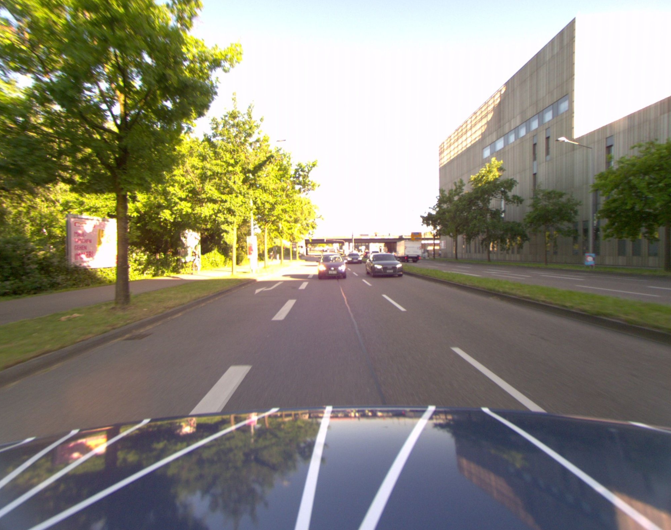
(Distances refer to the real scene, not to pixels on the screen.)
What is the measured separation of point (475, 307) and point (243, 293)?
898cm

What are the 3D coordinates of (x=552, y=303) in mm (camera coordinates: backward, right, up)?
(-7552, 5265, -930)

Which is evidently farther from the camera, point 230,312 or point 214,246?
point 214,246

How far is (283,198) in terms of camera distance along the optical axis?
26.3 metres

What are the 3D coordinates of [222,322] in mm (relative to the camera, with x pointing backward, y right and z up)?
(-7595, -2841, -1415)

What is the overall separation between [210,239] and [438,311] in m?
36.9

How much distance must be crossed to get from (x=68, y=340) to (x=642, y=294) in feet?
54.8

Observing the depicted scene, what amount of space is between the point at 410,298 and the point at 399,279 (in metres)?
6.97

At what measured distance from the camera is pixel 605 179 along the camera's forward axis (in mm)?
20329

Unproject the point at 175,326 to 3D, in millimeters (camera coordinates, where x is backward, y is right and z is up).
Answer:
(-7305, -3869, -1463)

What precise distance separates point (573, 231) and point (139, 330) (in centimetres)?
3390

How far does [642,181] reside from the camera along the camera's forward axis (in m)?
18.9

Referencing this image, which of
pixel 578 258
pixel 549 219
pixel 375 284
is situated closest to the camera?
pixel 375 284

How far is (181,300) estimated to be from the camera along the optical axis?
10.3m

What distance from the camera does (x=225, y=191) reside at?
1748 centimetres

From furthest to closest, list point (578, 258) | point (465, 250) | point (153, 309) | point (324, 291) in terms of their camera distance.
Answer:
point (465, 250) → point (578, 258) → point (324, 291) → point (153, 309)

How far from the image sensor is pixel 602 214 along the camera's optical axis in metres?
20.0

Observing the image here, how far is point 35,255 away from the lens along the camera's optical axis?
13533 mm

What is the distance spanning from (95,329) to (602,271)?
2834 cm

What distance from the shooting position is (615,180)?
18.6 metres

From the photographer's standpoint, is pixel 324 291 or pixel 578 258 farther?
pixel 578 258

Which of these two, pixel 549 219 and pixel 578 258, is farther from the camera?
pixel 578 258

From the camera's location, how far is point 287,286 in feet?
50.0
